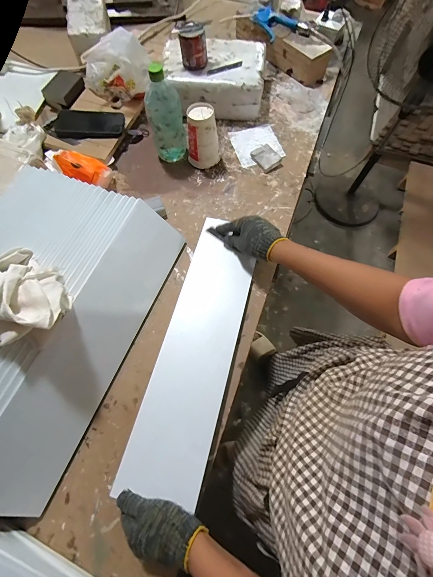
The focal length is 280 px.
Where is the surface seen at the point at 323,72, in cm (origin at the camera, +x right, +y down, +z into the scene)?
(32.1, -64.7, 83.1)

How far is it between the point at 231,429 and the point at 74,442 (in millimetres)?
826

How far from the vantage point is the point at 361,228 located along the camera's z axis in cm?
154.8

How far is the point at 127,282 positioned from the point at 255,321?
267 mm

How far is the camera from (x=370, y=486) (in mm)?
199

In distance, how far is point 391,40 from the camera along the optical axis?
1.724 metres

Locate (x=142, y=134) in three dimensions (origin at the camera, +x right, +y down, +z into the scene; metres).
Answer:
(-0.201, -0.419, 0.758)

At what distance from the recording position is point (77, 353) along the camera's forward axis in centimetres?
47.4

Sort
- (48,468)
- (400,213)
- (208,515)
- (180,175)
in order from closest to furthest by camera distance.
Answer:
(48,468) < (180,175) < (208,515) < (400,213)

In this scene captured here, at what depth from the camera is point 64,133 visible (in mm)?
716

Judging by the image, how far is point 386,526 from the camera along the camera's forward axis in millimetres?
181

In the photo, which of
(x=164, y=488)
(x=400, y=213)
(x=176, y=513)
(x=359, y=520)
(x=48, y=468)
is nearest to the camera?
(x=359, y=520)

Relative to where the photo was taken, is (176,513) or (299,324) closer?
(176,513)

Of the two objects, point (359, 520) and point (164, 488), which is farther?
point (164, 488)

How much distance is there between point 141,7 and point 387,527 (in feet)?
4.669

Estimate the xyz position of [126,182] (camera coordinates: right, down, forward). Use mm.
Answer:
(-231, -270, 709)

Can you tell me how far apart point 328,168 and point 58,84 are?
4.809 ft

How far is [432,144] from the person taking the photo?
151.8cm

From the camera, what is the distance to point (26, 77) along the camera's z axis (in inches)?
31.55

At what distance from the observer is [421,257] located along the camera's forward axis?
1397 millimetres

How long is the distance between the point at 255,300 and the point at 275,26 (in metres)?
0.829

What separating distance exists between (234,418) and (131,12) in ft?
5.238
